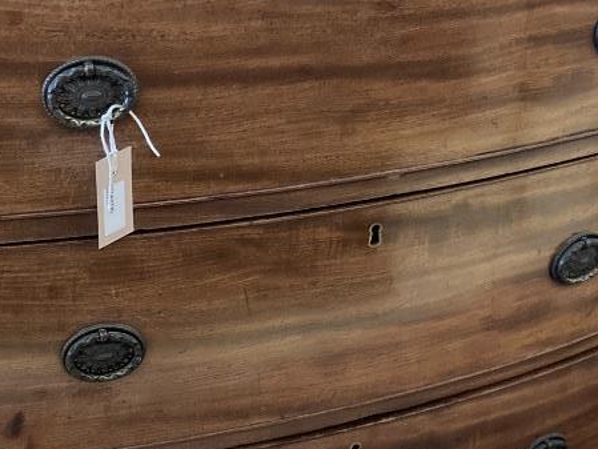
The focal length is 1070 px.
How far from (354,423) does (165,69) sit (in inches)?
19.2

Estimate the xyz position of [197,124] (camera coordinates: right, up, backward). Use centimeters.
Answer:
(-9, 9, -94)

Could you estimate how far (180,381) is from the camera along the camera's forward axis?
107cm

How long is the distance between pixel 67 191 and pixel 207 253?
16 cm

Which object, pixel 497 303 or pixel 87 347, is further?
pixel 497 303

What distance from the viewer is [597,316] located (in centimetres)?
133

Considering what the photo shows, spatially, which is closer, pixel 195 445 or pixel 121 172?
pixel 121 172

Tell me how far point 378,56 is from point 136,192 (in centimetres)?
25

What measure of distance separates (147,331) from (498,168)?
0.40 meters

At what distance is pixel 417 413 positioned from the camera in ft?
4.04

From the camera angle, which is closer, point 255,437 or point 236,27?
point 236,27

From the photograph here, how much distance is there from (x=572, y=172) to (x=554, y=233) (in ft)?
0.24

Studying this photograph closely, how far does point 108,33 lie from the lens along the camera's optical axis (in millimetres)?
874

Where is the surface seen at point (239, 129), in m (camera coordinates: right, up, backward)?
(-0.05, 0.08, -0.96)

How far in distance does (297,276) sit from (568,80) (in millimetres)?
340

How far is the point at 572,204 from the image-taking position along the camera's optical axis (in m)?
1.21

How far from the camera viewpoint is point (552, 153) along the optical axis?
115 cm

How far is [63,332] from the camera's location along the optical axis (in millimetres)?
996

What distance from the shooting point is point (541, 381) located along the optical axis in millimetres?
1316

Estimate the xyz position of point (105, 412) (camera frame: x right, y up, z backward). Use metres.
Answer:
(-0.19, -0.19, -1.05)

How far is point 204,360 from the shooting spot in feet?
3.50
